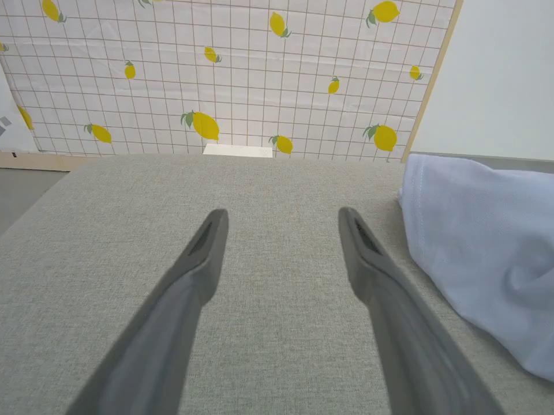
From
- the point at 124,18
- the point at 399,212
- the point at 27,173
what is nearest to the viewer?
the point at 399,212

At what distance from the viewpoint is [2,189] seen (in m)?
0.838

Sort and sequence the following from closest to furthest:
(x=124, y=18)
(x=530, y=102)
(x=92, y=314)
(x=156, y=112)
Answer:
(x=92, y=314)
(x=124, y=18)
(x=156, y=112)
(x=530, y=102)

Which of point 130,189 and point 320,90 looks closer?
point 130,189

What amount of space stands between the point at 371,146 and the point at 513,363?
0.780 metres

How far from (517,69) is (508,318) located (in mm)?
1136

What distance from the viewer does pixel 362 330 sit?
207 millimetres

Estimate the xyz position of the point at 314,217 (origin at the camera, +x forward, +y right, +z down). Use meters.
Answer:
(0.303, 0.039, 0.010)

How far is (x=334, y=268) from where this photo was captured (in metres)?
0.248

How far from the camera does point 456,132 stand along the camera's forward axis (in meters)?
1.082

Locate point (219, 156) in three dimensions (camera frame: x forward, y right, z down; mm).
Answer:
(422, -87, -77)

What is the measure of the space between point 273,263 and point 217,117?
26.90 inches

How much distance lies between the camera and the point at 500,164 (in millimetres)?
1140

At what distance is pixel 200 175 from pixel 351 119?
0.622 metres

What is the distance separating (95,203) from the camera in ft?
1.020

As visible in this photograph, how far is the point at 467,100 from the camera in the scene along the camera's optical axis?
100.8 cm

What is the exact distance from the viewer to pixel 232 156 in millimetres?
427

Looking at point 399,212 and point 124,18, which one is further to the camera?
point 124,18

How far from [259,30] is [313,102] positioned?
236 mm

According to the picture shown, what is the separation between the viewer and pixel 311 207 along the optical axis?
0.320 m

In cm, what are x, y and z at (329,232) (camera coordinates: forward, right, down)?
(28.6, 5.2, 2.5)

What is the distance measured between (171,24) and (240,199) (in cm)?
61.4

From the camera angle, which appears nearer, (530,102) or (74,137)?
(74,137)
